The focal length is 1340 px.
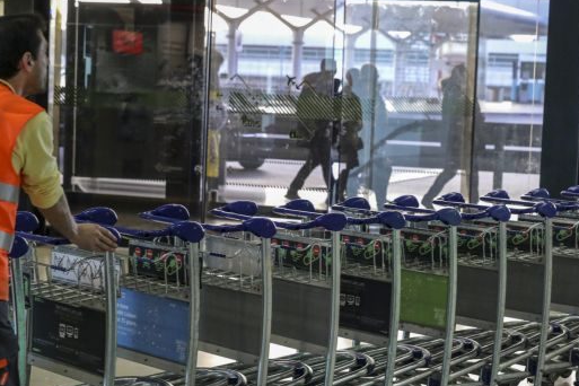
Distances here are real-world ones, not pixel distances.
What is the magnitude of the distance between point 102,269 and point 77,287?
0.24 m

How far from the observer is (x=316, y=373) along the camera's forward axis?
5.81 metres

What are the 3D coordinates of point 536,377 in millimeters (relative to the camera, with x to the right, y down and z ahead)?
(1170, 873, 6309)

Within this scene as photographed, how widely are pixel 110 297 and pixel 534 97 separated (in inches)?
265

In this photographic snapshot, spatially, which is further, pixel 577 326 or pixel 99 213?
pixel 577 326

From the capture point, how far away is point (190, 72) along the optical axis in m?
11.6

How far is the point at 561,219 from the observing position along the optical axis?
22.1 ft

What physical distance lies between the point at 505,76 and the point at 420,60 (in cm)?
70

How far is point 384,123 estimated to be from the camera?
11019 millimetres

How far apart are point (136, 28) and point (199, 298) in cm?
697

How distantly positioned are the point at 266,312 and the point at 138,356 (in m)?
0.52

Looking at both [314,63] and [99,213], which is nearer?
[99,213]

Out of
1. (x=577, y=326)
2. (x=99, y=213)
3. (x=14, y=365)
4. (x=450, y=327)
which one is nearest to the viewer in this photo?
(x=14, y=365)

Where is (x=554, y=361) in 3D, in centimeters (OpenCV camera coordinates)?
(132, 84, 661)

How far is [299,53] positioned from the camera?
11.2 m

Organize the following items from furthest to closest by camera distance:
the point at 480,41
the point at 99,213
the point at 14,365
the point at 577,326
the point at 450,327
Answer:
the point at 480,41 → the point at 577,326 → the point at 450,327 → the point at 99,213 → the point at 14,365

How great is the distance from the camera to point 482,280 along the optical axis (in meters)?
6.16

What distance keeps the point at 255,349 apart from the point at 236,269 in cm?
36

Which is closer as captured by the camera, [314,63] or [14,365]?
[14,365]

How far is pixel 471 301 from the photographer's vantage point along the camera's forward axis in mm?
6191

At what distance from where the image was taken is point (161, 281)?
4996 mm

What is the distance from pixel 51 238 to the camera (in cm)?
482

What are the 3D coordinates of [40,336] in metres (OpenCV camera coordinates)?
(-0.91, 0.53, 4.91)
